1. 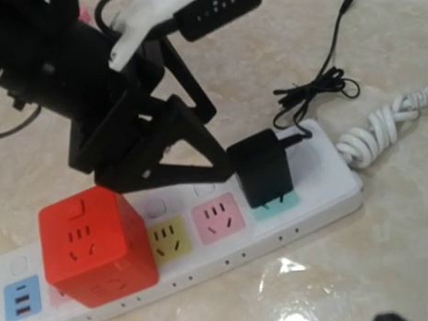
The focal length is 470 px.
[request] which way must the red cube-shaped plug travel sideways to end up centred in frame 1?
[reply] right
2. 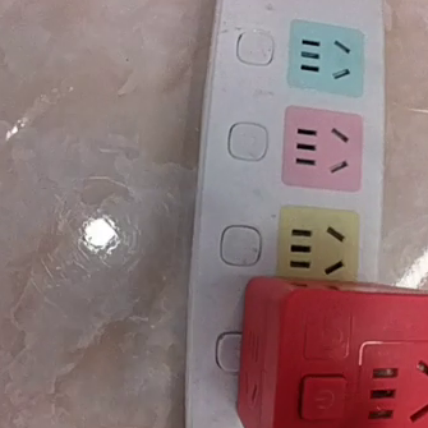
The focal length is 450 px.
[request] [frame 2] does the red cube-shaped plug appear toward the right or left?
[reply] right
